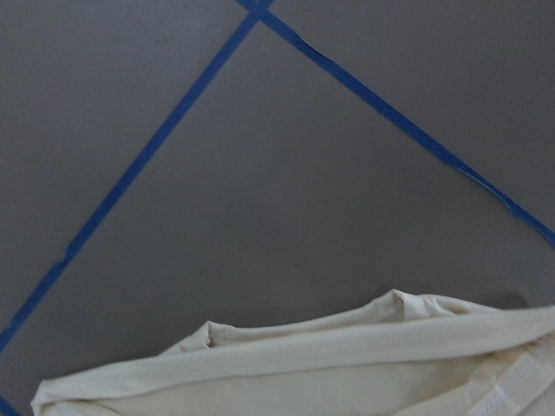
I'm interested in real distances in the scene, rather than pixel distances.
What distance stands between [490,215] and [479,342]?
96 mm

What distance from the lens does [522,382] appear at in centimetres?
29.4

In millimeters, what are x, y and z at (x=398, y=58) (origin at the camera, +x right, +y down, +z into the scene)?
(95, -118, 318)

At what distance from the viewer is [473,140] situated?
31.1 cm

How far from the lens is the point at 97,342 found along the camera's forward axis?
1.083 ft

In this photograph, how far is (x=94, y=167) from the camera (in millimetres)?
338

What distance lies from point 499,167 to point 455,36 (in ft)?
0.356

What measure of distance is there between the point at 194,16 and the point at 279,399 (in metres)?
0.319

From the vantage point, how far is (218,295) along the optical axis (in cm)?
32.6

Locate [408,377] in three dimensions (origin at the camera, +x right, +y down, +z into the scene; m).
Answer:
(0.100, 0.132, 0.310)

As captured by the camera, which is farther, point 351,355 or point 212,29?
point 212,29

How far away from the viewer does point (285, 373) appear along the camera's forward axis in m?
0.314

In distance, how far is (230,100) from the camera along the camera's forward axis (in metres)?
0.330

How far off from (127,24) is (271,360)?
0.303 m

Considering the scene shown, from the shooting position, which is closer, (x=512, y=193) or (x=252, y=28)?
(x=512, y=193)

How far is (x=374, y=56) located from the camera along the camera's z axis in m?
0.320

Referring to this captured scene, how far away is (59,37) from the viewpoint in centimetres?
34.5

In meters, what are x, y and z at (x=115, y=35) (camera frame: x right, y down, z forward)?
(-0.139, -0.146, 0.341)

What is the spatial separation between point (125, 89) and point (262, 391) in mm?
271

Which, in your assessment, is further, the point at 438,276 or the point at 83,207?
the point at 83,207

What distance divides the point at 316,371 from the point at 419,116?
0.710 ft
